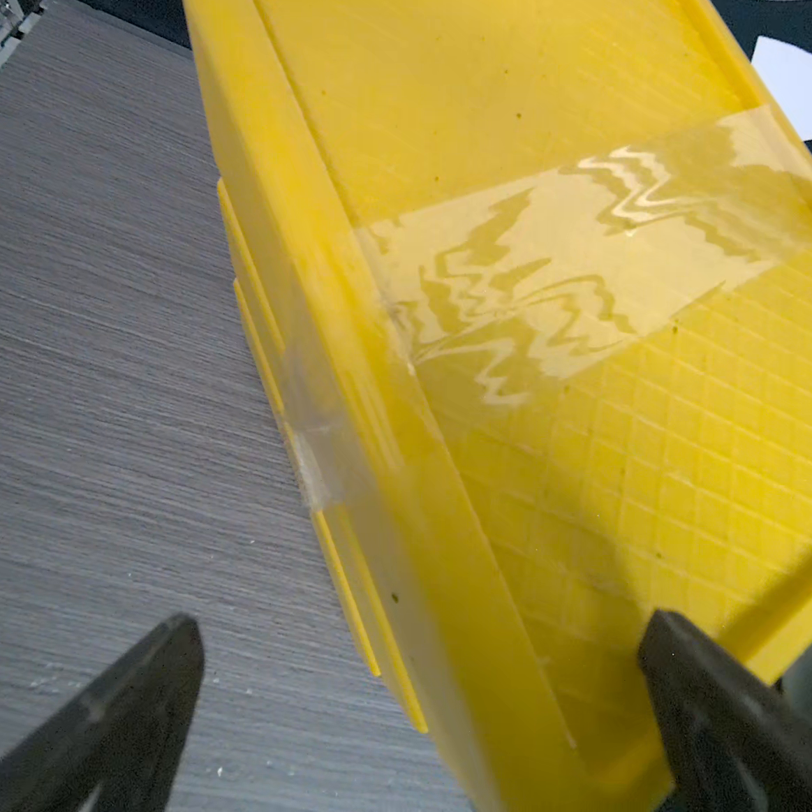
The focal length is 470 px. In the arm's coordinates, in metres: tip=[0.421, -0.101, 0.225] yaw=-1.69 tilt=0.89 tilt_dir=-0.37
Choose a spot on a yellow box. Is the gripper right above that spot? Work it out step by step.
Yellow box: pixel (618, 394)
Spot straight below the gripper: (314, 603)
Error right in the picture ≈ 0.047 m
Error up in the picture ≈ 0.050 m
Picture right, in the arm's axes = (cos(yaw), sin(yaw)) = (cos(-1.69), sin(-1.69)) = (-0.119, -0.993)
Picture up, in the arm's axes = (-sin(yaw), cos(yaw)) = (0.993, -0.119)
Move = error right · picture right + error up · picture up = 0.047 · (-0.119, -0.993) + 0.050 · (0.993, -0.119) = (0.044, -0.053) m
New position = tip + move = (0.421, -0.101) + (0.044, -0.053) = (0.465, -0.154) m
Length of the move = √(0.044² + (-0.053)²) = 0.069 m
Lined up (within 0.02 m)? 0.069 ≥ 0.02, so no
